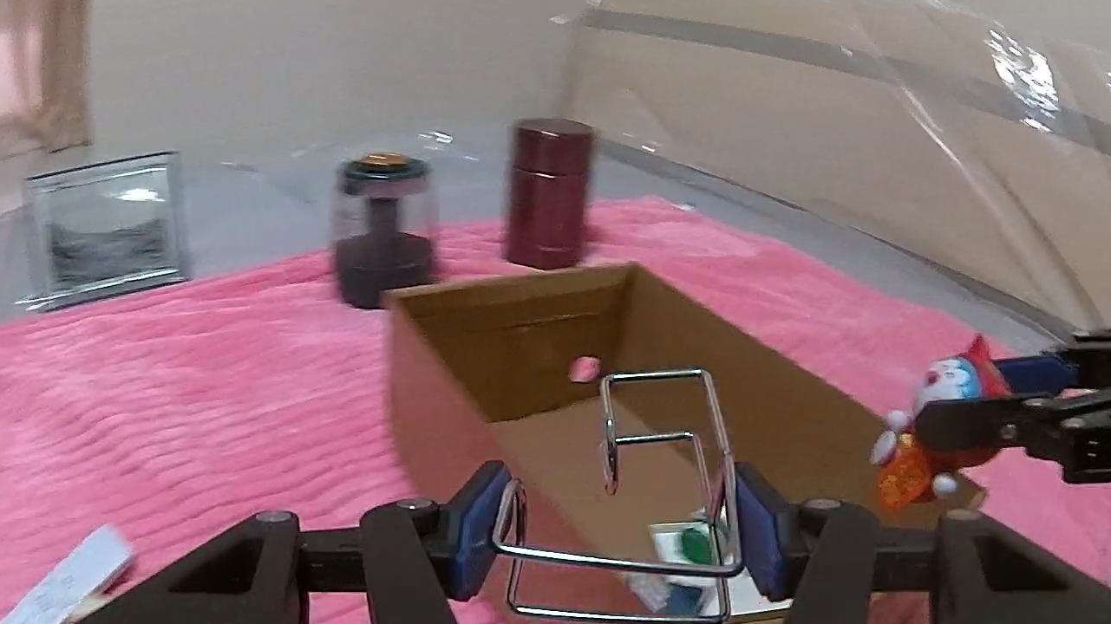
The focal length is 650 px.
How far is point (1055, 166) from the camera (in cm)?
89.4
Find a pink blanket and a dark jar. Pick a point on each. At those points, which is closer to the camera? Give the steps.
Pink blanket: pixel (167, 415), depth ≈ 44.7 cm
Dark jar: pixel (552, 152), depth ≈ 81.1 cm
Compare the depths: 44.7 < 81.1
Closer to the camera: pink blanket
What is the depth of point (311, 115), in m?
1.283
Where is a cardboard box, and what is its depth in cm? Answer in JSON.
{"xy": [486, 356], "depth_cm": 48.4}
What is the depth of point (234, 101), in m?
1.144
